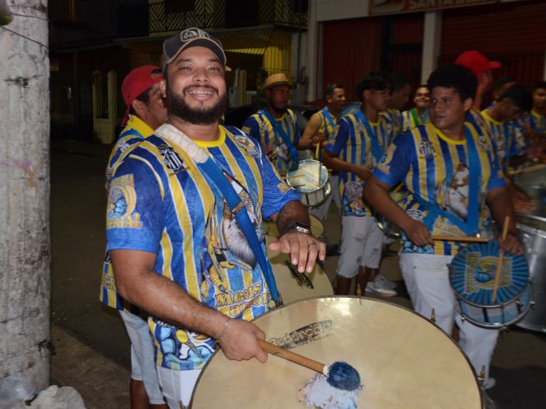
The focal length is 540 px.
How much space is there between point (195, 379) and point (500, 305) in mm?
2020

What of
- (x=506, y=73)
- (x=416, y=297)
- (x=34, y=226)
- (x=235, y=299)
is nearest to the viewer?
(x=235, y=299)

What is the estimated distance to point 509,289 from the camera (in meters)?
3.32

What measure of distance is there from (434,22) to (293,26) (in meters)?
5.39

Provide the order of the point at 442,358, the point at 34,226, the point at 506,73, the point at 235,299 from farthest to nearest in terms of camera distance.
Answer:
the point at 506,73 > the point at 34,226 > the point at 235,299 > the point at 442,358

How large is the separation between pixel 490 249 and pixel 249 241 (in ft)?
6.49

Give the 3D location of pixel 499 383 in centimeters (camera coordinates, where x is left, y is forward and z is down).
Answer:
(-172, 410, 136)

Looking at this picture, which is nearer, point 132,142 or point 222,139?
point 222,139

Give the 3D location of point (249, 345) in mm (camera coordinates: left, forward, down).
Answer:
(78, 1750, 458)

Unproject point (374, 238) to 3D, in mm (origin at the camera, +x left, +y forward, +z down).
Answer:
(-1029, 5485, 342)

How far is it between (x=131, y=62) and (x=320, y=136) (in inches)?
814

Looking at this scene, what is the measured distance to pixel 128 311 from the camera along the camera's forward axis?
2.95m

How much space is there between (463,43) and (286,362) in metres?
14.6

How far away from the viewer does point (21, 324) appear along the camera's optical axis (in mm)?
3061

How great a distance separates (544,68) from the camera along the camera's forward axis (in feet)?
42.3

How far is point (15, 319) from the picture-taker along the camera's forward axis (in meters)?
3.02

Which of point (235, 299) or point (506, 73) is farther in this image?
point (506, 73)

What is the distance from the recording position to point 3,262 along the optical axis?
2884mm

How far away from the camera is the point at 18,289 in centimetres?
299

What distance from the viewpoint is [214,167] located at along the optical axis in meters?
2.10

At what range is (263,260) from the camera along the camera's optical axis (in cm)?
218

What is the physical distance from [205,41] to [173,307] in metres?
1.08

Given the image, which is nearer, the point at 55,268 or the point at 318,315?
the point at 318,315
